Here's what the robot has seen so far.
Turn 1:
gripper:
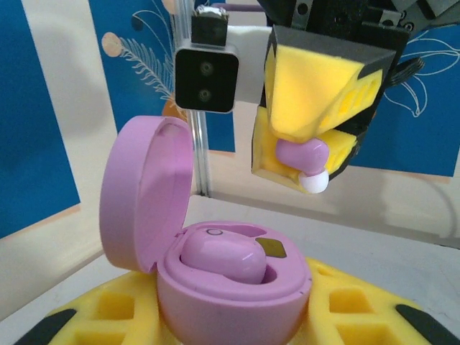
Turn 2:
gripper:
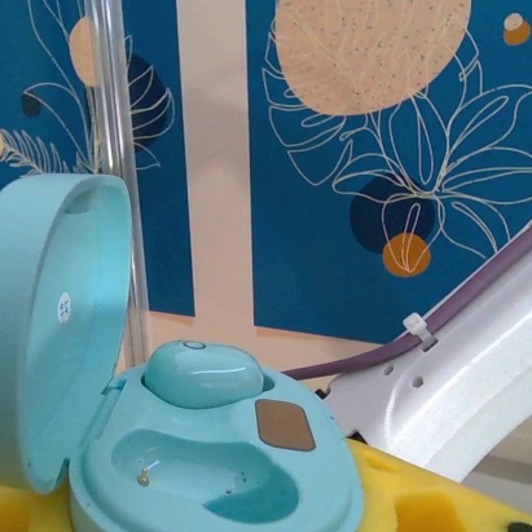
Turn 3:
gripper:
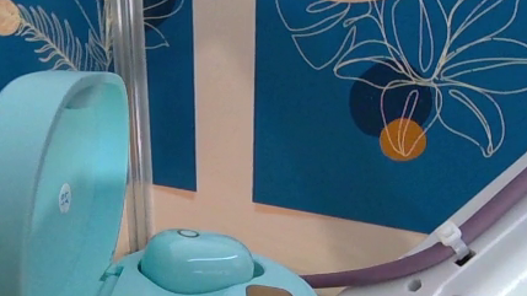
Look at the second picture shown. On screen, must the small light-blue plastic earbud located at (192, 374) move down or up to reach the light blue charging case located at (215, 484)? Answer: down
